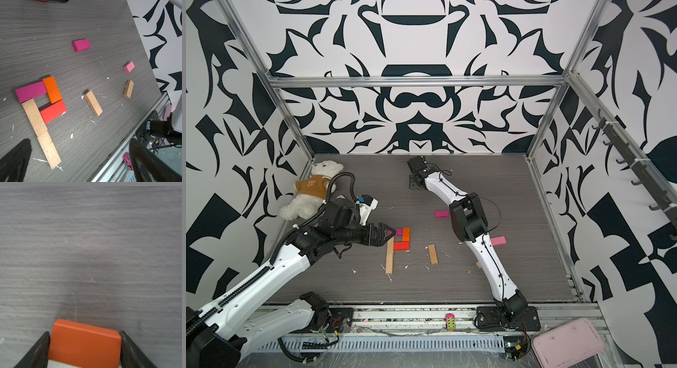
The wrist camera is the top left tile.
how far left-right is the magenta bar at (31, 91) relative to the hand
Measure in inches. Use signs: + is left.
4.1
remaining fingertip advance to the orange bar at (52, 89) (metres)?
0.160
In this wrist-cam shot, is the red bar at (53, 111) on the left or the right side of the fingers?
left
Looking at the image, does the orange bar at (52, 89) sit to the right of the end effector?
Nope
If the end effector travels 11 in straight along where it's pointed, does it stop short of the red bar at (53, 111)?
Nope
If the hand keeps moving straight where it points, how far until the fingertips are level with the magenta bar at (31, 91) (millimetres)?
136
